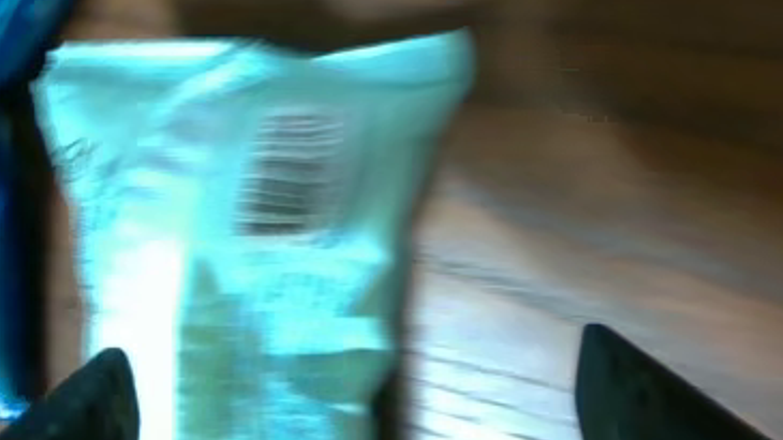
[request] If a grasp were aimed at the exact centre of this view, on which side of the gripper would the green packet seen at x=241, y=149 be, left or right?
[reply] left
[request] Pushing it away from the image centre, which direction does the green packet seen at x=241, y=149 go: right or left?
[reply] left
